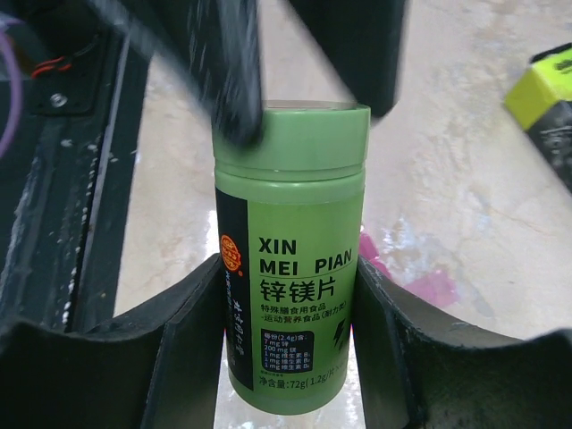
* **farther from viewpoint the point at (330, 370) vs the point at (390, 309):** point at (330, 370)
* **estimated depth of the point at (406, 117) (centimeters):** 37.4
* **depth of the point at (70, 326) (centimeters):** 31.3
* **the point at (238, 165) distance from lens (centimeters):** 9.7
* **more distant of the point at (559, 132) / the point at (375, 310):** point at (559, 132)
